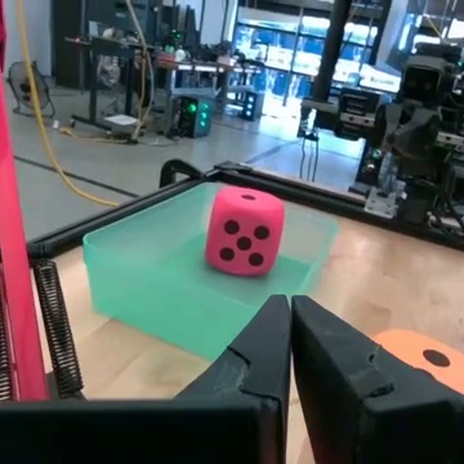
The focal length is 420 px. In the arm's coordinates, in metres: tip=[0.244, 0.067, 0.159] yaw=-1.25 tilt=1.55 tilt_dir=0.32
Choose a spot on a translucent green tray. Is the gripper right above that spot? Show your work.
Translucent green tray: pixel (157, 289)
Going straight down, the gripper lands: below the image
Error right in the image ~ -0.065 m
Error up in the image ~ 0.200 m
Image right, in the arm's axes = (cos(yaw), sin(yaw)) = (cos(-1.25), sin(-1.25)) = (0.315, -0.949)
Image up, in the arm's axes = (-sin(yaw), cos(yaw)) = (0.949, 0.315)
Move = error right * image right + error up * image up = -0.065 * (0.315, -0.949) + 0.200 * (0.949, 0.315) = (0.169, 0.125) m
New position = tip + move = (0.244, 0.067) + (0.169, 0.125) = (0.413, 0.192) m
Distance to move = sqrt(0.169**2 + 0.125**2) = 0.210 m
Lined up (within 0.02 m)? 0.210 >= 0.02, so no
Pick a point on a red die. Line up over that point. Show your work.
Red die: pixel (245, 226)
Going straight down, the gripper lands: below the image
Error right in the image ~ -0.001 m
Error up in the image ~ 0.329 m
Image right, in the arm's axes = (cos(yaw), sin(yaw)) = (cos(-1.25), sin(-1.25)) = (0.315, -0.949)
Image up, in the arm's axes = (-sin(yaw), cos(yaw)) = (0.949, 0.315)
Move = error right * image right + error up * image up = -0.001 * (0.315, -0.949) + 0.329 * (0.949, 0.315) = (0.312, 0.105) m
New position = tip + move = (0.244, 0.067) + (0.312, 0.105) = (0.556, 0.172) m
Distance to move = sqrt(0.312**2 + 0.105**2) = 0.329 m
Lined up to begin with (within 0.02 m)? 0.329 >= 0.02, so no
